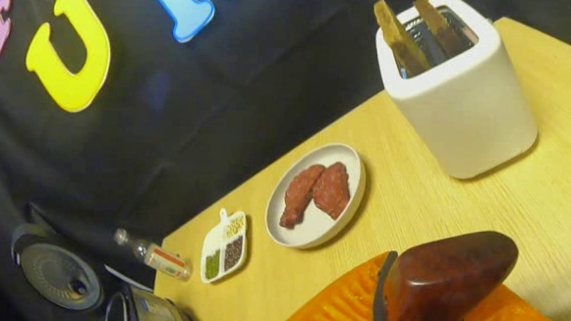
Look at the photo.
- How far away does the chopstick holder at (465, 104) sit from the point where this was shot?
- Around 24.4 cm.
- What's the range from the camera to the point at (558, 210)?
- Around 21.3 cm.
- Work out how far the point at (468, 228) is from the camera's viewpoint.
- Around 29.1 cm.
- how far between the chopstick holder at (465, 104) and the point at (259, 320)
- Around 46.4 cm.
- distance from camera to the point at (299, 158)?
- Around 67.6 cm.
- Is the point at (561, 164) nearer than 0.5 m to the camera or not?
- Yes.
